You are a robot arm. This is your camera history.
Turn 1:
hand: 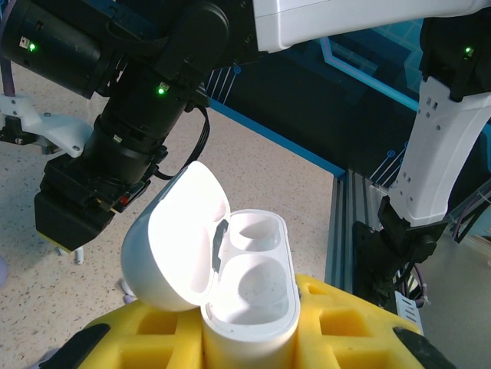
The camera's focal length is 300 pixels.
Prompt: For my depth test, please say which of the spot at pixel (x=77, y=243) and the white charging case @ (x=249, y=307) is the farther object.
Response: spot at pixel (x=77, y=243)

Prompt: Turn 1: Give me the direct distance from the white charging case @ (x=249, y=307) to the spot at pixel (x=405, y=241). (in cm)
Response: 42.9

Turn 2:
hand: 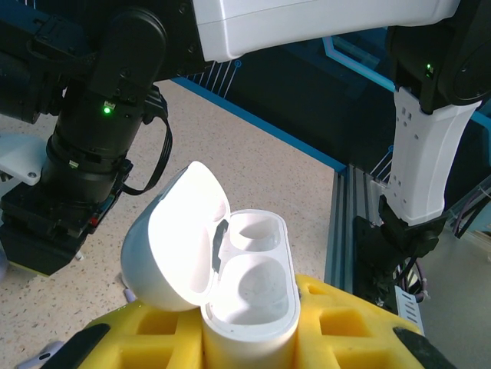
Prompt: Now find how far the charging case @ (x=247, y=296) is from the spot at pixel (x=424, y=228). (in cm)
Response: 42.6

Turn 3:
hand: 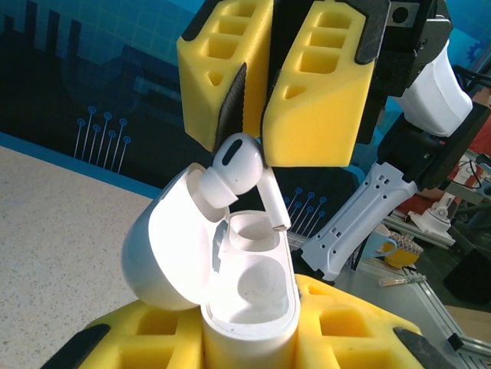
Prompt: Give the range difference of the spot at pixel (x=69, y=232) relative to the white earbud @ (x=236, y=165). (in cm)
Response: 44.6

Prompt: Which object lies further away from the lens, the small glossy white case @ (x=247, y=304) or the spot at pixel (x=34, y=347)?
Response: spot at pixel (x=34, y=347)

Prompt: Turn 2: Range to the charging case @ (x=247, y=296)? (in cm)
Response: 6.8

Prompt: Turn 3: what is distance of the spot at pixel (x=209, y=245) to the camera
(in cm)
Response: 7.7

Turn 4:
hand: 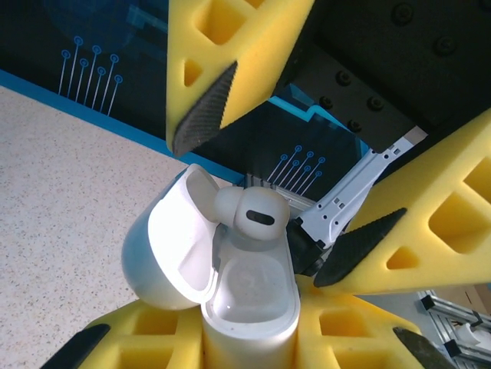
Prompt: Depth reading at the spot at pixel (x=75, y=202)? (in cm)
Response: 47.7

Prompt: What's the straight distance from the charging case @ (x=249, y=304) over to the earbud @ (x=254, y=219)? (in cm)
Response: 2.2

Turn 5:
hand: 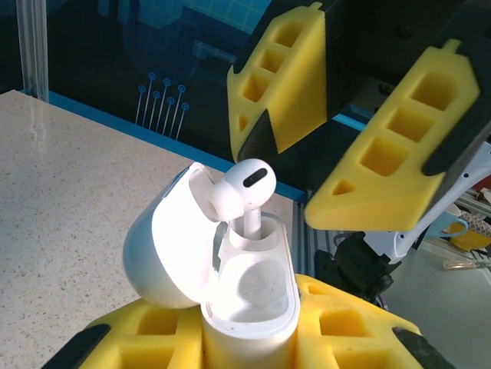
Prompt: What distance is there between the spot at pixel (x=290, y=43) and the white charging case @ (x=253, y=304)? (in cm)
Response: 9.7

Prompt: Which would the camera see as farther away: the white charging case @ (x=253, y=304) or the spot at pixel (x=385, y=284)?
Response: spot at pixel (x=385, y=284)

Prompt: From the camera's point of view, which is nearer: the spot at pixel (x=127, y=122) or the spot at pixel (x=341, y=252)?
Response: spot at pixel (x=341, y=252)

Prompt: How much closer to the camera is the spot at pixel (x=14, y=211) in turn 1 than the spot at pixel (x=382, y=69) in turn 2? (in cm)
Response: 29.7

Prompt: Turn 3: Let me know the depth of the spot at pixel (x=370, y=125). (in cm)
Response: 14.6

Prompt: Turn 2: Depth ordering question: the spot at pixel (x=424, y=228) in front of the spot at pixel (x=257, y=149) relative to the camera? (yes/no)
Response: yes

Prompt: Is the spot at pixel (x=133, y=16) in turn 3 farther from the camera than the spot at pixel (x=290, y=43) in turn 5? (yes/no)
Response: yes

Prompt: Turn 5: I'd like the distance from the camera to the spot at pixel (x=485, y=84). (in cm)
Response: 7.7

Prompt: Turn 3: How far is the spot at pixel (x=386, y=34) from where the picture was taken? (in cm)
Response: 13.2

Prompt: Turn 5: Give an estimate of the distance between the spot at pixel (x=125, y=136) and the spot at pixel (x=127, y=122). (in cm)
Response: 8.5

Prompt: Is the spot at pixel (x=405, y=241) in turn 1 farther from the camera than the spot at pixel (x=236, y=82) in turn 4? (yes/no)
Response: yes

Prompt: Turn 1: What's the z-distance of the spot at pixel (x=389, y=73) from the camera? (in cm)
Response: 63.8

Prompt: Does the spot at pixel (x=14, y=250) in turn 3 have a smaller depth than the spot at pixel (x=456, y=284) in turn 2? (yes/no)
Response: yes

